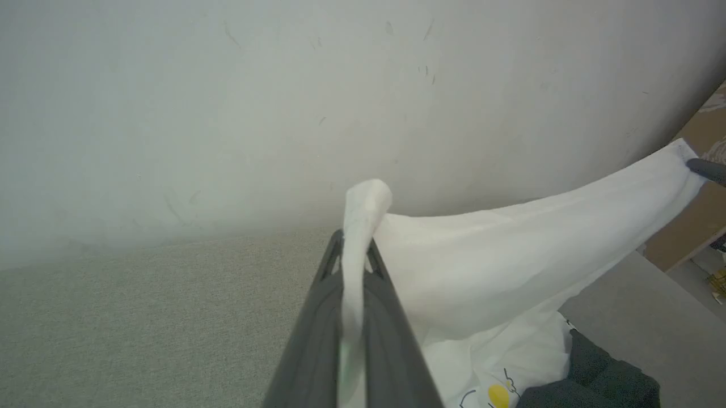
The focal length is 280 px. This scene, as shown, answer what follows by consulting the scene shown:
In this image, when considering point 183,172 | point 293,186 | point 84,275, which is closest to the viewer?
point 84,275

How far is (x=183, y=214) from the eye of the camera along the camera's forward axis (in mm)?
471

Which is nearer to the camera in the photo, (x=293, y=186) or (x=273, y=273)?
(x=273, y=273)

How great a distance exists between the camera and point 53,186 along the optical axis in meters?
0.38

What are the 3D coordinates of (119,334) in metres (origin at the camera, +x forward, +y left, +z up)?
(0.255, 0.231, -0.129)

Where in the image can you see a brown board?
(706, 191)

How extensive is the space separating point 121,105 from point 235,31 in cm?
17.4

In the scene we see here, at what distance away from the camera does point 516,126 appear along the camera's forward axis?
559 millimetres

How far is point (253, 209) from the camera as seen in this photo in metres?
0.51

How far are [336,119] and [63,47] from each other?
33.0cm

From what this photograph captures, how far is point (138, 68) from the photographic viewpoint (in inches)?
12.51

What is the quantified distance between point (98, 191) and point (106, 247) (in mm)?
122

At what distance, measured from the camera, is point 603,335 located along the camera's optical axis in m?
0.33

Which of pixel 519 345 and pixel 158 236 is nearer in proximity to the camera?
pixel 519 345

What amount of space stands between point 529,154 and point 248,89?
0.60 metres

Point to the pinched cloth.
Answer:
[363, 226]

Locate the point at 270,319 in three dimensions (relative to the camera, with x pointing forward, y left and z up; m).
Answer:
(0.287, 0.094, -0.125)

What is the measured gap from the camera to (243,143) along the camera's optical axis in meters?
0.42

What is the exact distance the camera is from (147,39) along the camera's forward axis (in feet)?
0.99
